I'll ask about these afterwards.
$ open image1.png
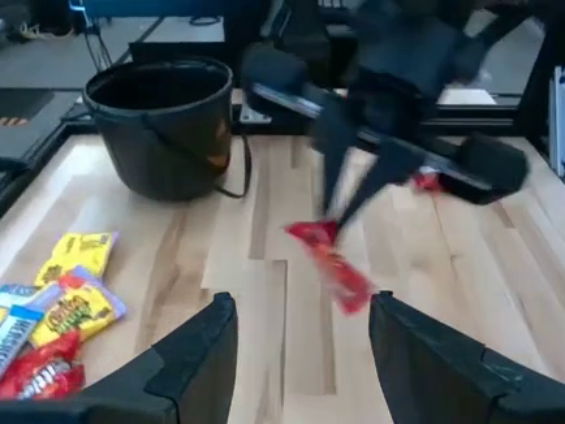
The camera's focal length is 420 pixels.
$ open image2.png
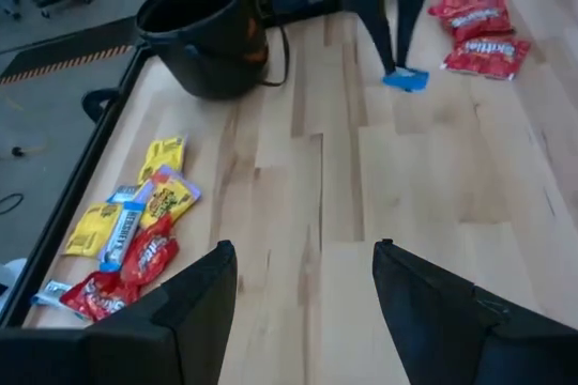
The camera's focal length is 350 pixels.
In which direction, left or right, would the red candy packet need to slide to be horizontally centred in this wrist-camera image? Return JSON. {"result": "right"}
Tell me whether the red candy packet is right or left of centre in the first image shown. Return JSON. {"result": "left"}
